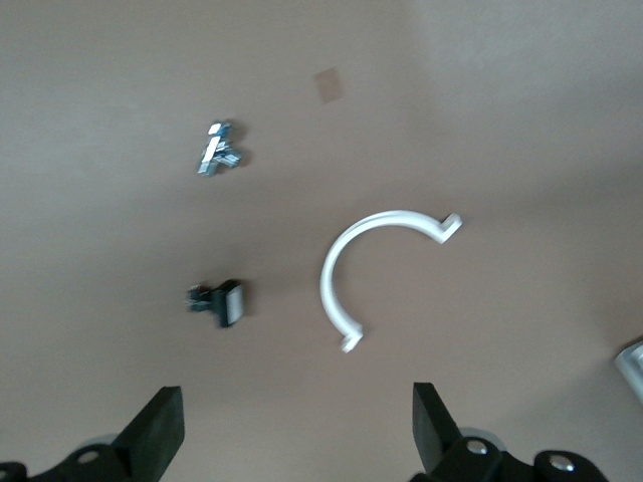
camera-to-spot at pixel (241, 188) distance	43.1 cm
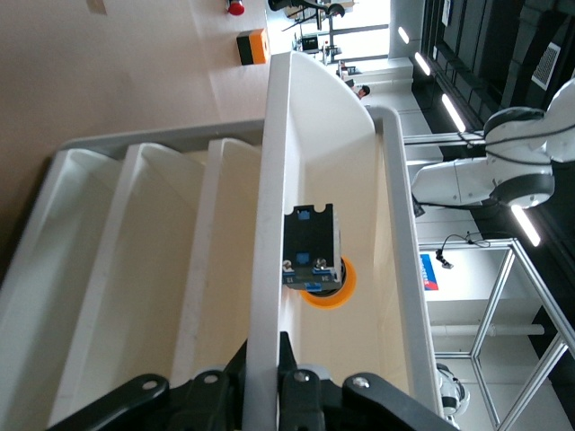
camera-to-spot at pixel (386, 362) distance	22.4 cm
